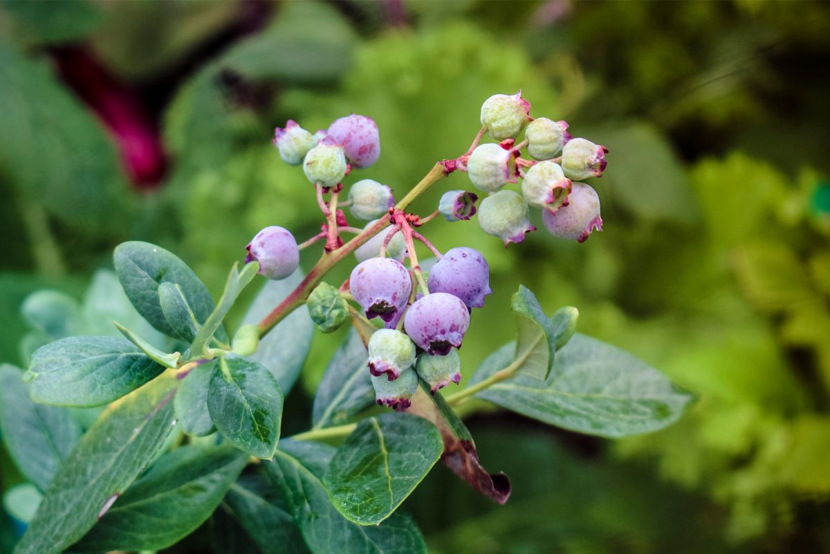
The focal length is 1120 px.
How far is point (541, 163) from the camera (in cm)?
20.6
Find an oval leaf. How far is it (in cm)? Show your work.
Position in the image: (88, 371)
Edges: (26, 376), (159, 365)
Span in the image = √((159 − 26)² + (376 − 365)²) = 133 px
Physical span ≈ 2.5 cm
Depth = focal length × physical span ÷ span in the image = 1120 × 2.5 ÷ 133 = 21.1 cm
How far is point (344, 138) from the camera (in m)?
0.231
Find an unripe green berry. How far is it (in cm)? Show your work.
Position in the image: (505, 217)
Edges: (484, 199), (524, 233)
Span in the image = √((524 − 484)² + (233 − 199)²) = 52 px
Physical span ≈ 1.0 cm
Depth = focal length × physical span ÷ span in the image = 1120 × 1.0 ÷ 52 = 21.5 cm
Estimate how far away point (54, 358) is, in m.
0.207
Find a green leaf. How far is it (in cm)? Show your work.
Position in the image: (589, 391)
Edges: (473, 378), (687, 401)
Span in the image = √((687 − 473)² + (401 − 378)²) = 215 px
Physical span ≈ 4.9 cm
Depth = focal length × physical span ÷ span in the image = 1120 × 4.9 ÷ 215 = 25.5 cm
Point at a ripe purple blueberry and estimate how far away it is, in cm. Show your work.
Position in the image: (437, 322)
Edges: (406, 329), (469, 315)
Span in the image = √((469 − 406)² + (329 − 315)²) = 65 px
Physical span ≈ 1.2 cm
Depth = focal length × physical span ÷ span in the image = 1120 × 1.2 ÷ 65 = 20.7 cm
